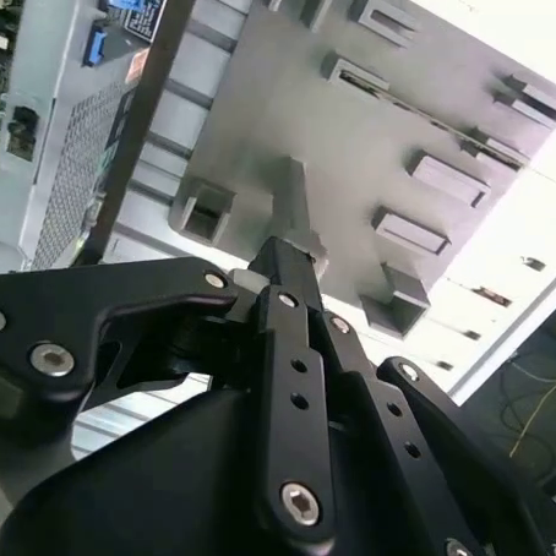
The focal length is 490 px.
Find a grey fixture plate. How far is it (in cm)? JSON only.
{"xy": [277, 109], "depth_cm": 32.7}
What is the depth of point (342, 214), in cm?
36.3
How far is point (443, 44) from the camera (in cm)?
30.1
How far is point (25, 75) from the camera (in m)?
0.169
